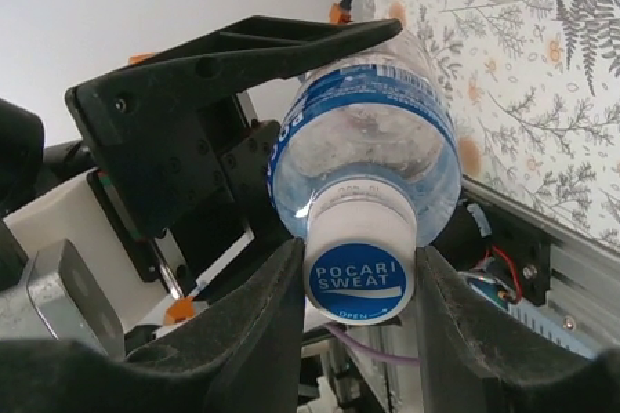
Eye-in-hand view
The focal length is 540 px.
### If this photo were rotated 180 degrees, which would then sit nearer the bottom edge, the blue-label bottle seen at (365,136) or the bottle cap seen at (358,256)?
the blue-label bottle

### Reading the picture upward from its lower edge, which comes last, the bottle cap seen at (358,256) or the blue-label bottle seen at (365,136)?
the blue-label bottle

